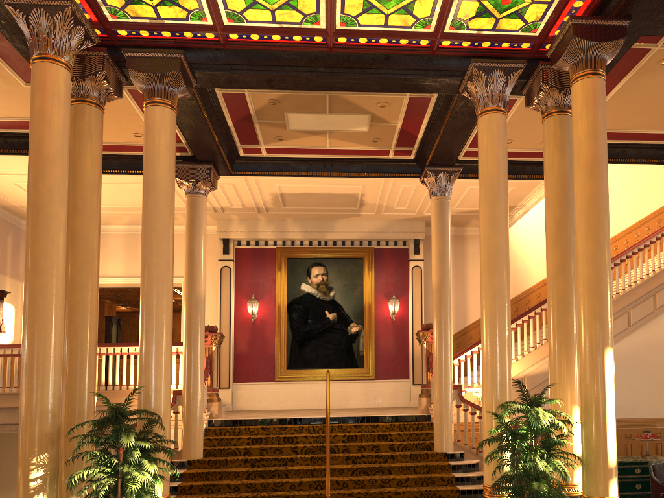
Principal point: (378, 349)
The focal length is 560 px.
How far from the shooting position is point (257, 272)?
14484 millimetres

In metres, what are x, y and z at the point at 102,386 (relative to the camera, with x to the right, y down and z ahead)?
(-5.12, 0.70, 10.54)

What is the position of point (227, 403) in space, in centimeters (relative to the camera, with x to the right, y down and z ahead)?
(-371, 136, 1410)

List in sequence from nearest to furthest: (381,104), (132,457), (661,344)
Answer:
(132,457)
(381,104)
(661,344)

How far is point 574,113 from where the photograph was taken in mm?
6113

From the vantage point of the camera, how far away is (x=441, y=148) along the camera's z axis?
29.8 feet

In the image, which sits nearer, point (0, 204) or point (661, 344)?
point (661, 344)

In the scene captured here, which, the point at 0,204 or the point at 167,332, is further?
the point at 0,204

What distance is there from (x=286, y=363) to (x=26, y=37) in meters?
9.53

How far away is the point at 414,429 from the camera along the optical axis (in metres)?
10.4

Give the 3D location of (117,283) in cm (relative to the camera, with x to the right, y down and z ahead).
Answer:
(-662, -169, 1437)

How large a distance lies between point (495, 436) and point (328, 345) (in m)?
8.94

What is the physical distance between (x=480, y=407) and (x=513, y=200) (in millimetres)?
5654

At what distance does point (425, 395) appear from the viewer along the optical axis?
1091 cm

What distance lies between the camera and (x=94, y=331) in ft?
20.8

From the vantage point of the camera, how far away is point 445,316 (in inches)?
385

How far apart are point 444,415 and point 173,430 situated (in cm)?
510

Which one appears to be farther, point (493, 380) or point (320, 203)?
point (320, 203)

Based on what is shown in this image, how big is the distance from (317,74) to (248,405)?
908 centimetres

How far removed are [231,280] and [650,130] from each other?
9756 millimetres

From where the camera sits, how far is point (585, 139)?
5978 millimetres

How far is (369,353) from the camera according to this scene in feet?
47.7

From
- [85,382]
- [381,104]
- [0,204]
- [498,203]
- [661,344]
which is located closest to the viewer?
[85,382]
